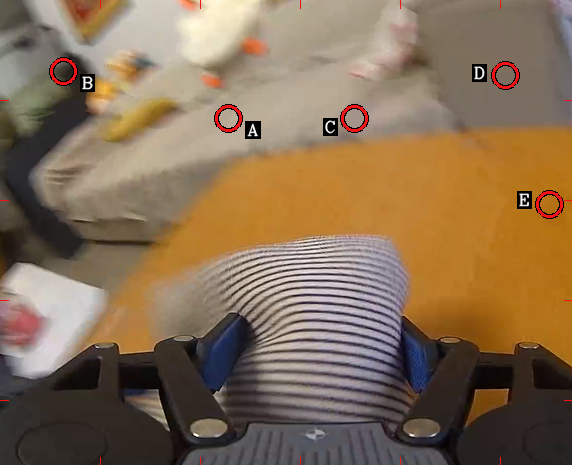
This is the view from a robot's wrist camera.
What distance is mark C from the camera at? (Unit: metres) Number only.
0.699
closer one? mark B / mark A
mark A
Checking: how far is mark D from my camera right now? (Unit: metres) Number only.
0.489
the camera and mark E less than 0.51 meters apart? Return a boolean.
true
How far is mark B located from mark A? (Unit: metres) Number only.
2.310
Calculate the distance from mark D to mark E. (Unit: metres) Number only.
0.405
